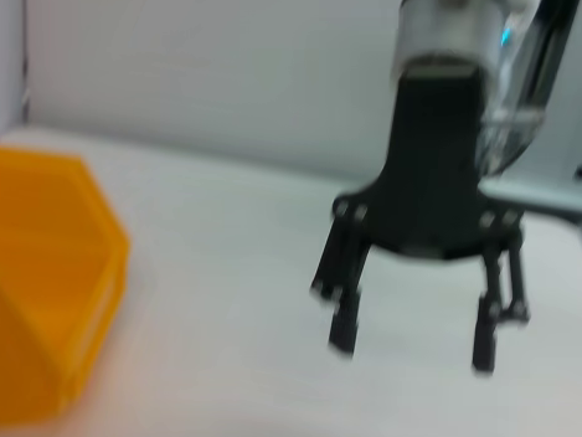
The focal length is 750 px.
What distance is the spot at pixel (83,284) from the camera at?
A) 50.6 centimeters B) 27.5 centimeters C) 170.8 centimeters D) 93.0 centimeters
A

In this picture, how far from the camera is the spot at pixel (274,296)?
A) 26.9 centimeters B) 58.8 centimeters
B

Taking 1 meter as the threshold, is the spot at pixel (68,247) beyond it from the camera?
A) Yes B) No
B

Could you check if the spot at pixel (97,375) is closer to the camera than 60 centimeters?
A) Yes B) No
A

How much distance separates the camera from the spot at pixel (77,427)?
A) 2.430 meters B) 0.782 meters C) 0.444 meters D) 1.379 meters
C

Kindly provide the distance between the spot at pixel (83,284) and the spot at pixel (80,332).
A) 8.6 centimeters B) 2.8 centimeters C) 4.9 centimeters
A

